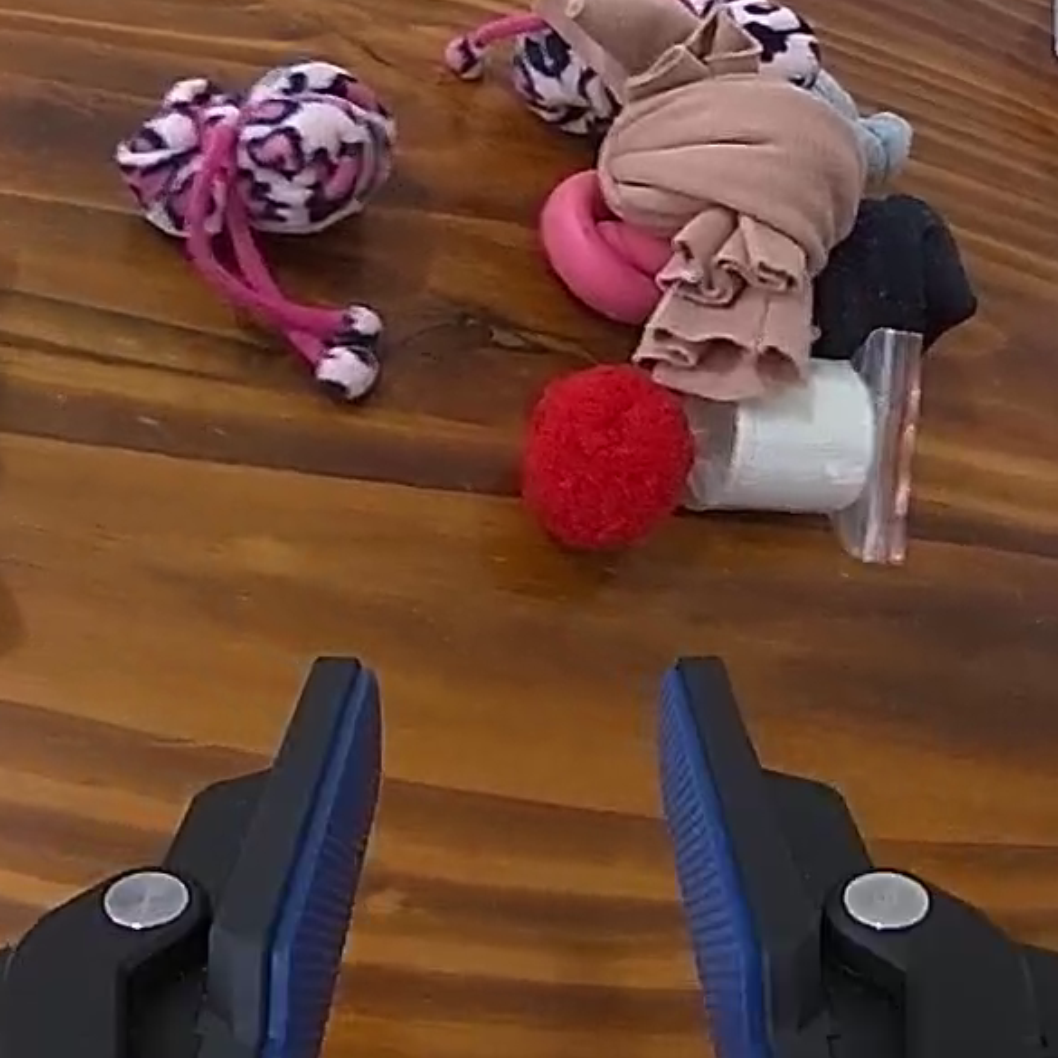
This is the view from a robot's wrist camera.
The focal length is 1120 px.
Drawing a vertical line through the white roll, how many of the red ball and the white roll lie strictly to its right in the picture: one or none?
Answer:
None
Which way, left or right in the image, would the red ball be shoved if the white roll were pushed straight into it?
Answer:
Left
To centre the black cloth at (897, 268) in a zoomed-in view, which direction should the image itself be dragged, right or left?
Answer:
Left
